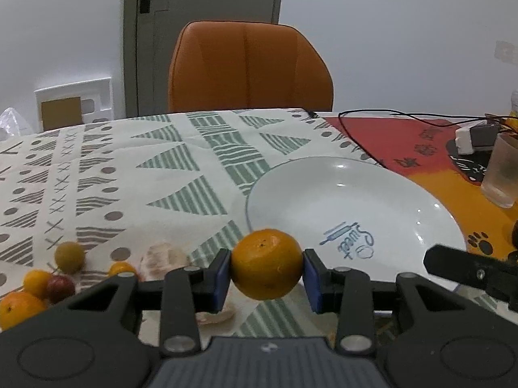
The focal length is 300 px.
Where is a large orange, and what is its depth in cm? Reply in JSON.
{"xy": [266, 260], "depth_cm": 13.2}
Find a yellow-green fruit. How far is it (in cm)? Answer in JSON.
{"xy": [70, 254], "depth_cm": 19.9}
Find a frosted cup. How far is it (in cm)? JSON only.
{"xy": [512, 163], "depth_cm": 34.0}
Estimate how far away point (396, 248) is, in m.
0.268
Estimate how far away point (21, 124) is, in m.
1.143
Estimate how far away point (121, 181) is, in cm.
31.2
